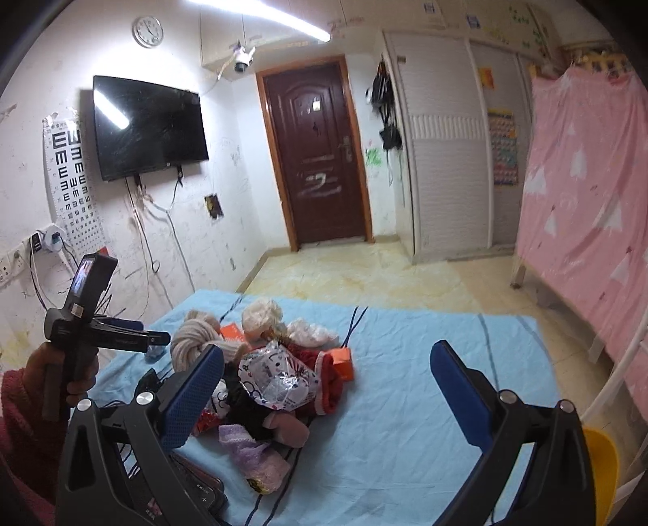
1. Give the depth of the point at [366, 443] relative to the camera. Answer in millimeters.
165 mm.
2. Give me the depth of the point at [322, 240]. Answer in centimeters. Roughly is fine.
270 cm.
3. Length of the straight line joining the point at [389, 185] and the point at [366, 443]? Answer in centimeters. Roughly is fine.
248 cm.
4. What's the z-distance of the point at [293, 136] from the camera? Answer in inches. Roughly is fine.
87 in.
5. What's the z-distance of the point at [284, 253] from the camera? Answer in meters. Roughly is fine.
2.75 m.
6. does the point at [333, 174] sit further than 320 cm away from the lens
No.
